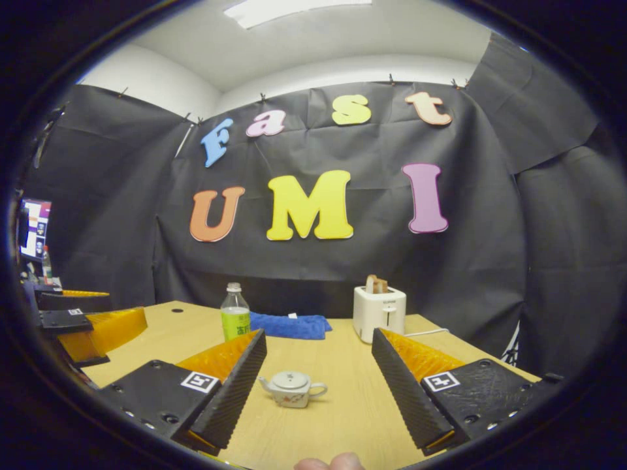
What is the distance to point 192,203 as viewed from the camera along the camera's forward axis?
1112 mm

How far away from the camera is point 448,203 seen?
2.372ft

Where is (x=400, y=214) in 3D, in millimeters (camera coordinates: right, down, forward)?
(332, -96, 773)

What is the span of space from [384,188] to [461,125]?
599 mm

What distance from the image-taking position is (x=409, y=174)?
784 mm

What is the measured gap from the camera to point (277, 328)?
64.8 centimetres

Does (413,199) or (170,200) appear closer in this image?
(413,199)

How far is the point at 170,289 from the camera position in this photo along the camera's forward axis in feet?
3.291

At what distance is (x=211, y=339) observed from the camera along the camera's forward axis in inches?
20.44

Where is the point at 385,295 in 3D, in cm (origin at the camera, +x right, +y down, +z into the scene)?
(19.9, 18.4, 54.4)

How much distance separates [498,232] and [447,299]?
15.04 inches

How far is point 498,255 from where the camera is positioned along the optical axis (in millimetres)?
617

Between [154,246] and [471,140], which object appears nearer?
[471,140]

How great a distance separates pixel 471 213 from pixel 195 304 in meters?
1.386

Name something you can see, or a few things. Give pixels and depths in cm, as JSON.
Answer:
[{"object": "small white ceramic teapot", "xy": [291, 388], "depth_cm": 23.3}]

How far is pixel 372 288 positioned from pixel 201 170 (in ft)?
3.963

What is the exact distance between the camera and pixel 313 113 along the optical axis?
102.1 centimetres

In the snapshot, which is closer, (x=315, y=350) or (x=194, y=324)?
(x=315, y=350)
